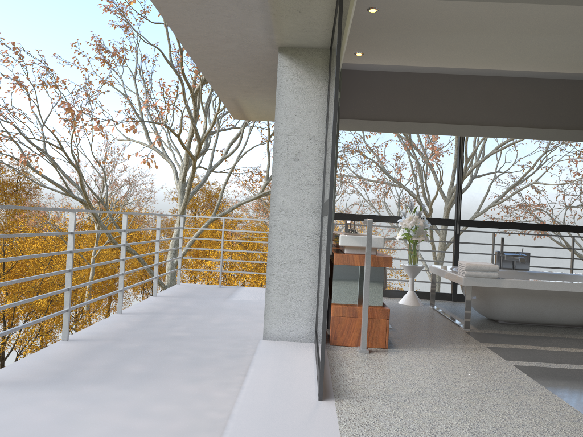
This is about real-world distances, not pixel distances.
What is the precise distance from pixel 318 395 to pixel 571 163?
7394mm

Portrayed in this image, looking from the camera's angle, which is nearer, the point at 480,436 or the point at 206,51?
the point at 480,436

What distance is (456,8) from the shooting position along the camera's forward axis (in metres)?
4.21

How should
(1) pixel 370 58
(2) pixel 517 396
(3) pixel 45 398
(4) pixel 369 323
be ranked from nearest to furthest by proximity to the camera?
(3) pixel 45 398 → (2) pixel 517 396 → (4) pixel 369 323 → (1) pixel 370 58

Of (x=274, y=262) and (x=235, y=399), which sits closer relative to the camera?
(x=235, y=399)

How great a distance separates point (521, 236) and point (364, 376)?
5.94 metres

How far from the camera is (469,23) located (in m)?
4.48

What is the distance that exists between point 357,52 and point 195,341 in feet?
11.3

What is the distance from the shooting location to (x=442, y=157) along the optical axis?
834 centimetres

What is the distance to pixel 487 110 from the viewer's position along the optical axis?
21.9 feet

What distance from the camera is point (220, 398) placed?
2.63m

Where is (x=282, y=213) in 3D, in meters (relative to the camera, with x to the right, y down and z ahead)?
(-0.07, 0.00, 3.96)

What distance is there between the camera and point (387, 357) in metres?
3.62

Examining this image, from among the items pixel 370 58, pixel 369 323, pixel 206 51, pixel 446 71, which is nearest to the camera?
pixel 369 323

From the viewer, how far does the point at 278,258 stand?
3960 millimetres

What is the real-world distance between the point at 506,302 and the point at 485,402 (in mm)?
2482

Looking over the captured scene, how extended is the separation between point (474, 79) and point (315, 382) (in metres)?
5.15

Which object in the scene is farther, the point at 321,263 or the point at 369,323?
the point at 369,323

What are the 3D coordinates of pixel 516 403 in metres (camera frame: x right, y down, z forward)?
(1.25, 1.05, 2.80)

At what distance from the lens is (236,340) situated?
12.8 feet

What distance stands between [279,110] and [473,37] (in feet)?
7.17

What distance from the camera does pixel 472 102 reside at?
6.67 m

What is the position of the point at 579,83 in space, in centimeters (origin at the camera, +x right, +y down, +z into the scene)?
(379, -170, 663)
